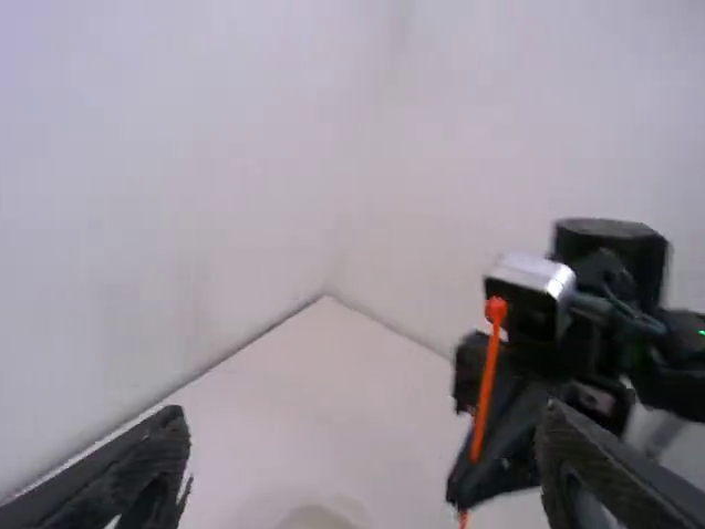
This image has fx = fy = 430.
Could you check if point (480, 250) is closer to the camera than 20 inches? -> No
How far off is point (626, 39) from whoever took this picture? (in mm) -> 723 millimeters
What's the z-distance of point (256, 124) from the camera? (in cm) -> 61.5 centimeters
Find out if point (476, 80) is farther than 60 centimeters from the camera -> Yes
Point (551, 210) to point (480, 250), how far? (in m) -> 0.161 meters
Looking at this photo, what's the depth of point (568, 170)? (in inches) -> 31.8 inches
